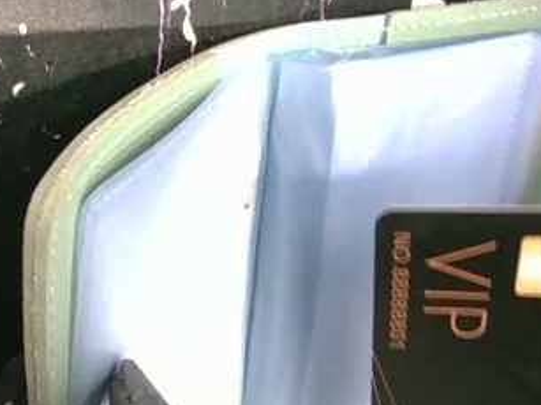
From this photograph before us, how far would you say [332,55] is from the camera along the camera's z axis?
154 mm

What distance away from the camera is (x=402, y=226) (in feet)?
0.45

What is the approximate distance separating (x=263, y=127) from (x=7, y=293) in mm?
58

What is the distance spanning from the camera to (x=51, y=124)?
12.5cm

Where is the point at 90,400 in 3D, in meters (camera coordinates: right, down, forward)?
(-0.032, 0.035, 0.131)

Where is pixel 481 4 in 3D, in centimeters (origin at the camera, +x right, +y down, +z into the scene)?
(4.1, -4.0, 17.5)

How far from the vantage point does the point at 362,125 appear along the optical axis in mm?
158

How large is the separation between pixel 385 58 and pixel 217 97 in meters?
0.04

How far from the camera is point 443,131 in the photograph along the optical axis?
17.2 centimetres

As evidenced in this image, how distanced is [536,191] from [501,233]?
0.07 m

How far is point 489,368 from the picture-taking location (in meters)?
0.15

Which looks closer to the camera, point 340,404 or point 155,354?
point 155,354

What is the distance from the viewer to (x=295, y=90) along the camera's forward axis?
0.494ft

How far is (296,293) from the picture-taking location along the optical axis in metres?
0.17

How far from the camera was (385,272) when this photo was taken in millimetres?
141

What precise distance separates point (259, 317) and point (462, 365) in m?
0.04

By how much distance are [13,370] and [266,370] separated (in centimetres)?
6.6

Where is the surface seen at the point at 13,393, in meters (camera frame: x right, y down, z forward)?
(-0.040, 0.030, 0.112)

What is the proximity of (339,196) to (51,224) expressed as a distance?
6.6 centimetres
